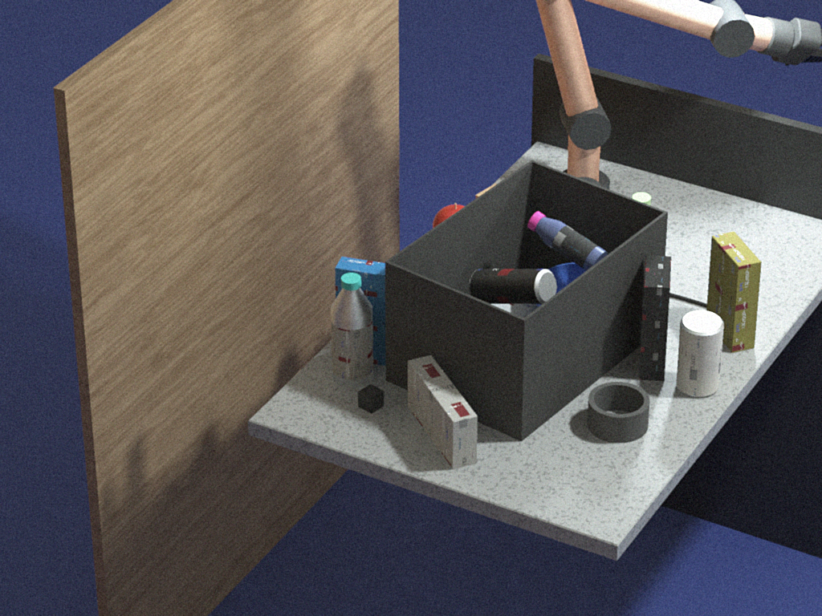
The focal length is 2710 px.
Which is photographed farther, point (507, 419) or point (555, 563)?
point (555, 563)

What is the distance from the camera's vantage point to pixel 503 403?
4.07m

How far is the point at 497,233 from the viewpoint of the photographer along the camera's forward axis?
170.35 inches

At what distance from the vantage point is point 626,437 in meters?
4.08

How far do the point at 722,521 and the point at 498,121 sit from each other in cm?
155.9

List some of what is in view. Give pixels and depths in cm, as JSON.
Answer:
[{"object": "bottle", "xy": [567, 241], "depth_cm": 421.4}]

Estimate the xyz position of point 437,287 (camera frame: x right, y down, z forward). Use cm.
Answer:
(4.0, -3.1, 404.7)

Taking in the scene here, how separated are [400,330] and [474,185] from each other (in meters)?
1.96

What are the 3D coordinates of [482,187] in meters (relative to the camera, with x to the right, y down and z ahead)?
(0.161, -0.270, 6.071)

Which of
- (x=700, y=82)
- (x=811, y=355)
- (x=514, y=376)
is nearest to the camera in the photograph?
(x=514, y=376)

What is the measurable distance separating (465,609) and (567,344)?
3.002 feet

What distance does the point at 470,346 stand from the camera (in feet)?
13.32

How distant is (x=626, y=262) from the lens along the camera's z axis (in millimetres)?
4158

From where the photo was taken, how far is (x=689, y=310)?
4378 millimetres

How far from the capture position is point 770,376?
15.840 feet

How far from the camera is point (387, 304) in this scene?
4.13m

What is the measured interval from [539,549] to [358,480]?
0.40m
